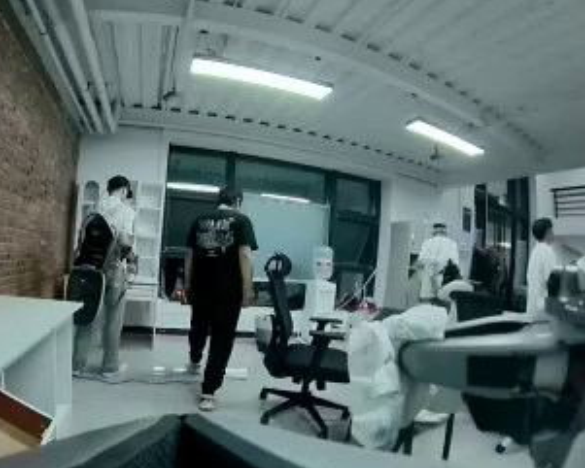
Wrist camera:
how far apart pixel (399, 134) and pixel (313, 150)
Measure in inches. 47.6 in
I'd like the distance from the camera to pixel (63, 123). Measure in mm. 2223 mm
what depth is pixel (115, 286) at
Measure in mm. 1814 mm
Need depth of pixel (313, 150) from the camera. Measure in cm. 438.3 cm
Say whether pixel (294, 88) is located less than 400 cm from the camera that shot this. Yes
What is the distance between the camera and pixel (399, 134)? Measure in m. 4.271 m
